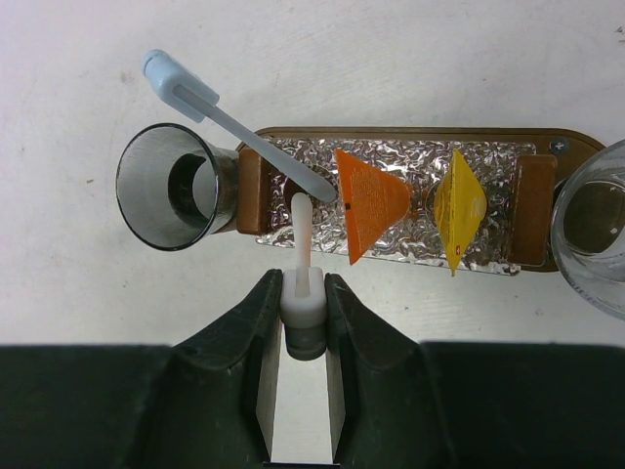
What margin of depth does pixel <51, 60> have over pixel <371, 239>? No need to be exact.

287 mm

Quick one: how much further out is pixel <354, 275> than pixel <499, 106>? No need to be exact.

57 mm

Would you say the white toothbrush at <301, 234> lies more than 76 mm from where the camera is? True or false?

true

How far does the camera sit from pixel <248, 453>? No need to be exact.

82 mm

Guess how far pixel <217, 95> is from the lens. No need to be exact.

167 mm

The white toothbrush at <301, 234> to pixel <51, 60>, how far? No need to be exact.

485 mm

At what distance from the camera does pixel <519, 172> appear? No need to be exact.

203 mm

